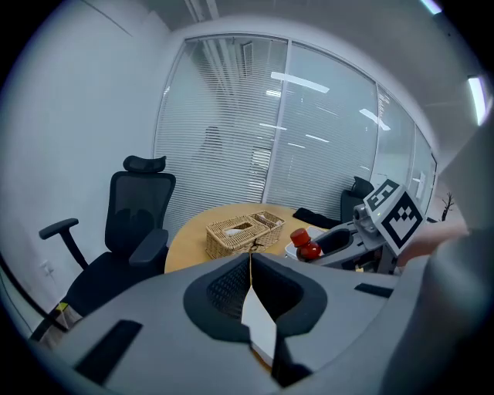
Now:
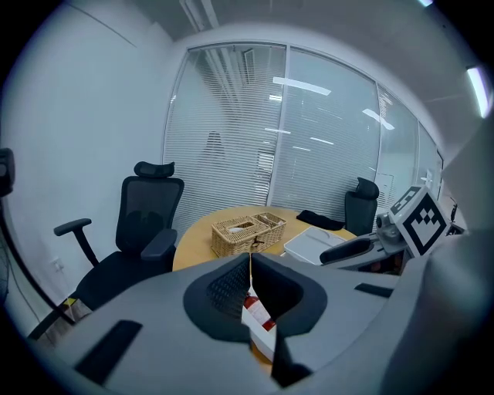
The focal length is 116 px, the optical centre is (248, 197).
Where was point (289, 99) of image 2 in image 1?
[288, 95]
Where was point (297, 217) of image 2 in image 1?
[293, 215]
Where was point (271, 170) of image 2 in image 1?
[267, 167]
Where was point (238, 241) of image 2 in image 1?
[236, 245]
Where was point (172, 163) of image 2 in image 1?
[163, 158]
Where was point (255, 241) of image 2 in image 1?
[254, 244]
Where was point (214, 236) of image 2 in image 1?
[209, 239]
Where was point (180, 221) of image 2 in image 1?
[171, 218]
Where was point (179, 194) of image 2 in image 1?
[170, 191]
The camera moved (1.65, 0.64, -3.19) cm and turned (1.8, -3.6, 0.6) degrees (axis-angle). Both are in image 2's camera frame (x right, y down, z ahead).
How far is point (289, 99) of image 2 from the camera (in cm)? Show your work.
Match in image 1: (288, 95)
Lens distortion: too large to triangulate
Estimated depth ~ 77.0 cm
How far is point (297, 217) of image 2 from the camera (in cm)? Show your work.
Match in image 1: (293, 215)
Lens distortion: small
Corrected for the turn = (293, 215) rotated by (-1.8, 3.6, -0.6) degrees = (302, 219)
Shift in x = 302 - 297 = 5 px, too small to triangulate
Estimated depth ~ 77.3 cm
